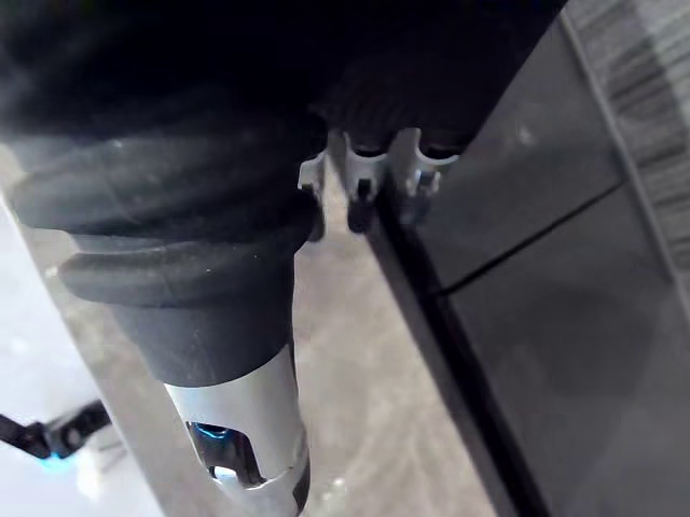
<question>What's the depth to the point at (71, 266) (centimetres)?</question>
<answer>5.5 centimetres.</answer>
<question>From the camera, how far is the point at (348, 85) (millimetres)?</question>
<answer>65 millimetres.</answer>
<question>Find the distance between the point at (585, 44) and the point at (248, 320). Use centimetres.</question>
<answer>75.7 centimetres.</answer>
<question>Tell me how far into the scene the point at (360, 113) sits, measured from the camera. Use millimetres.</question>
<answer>75 millimetres.</answer>
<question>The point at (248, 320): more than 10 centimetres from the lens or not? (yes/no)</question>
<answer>No.</answer>
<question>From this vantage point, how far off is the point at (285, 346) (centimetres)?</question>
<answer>7.4 centimetres.</answer>
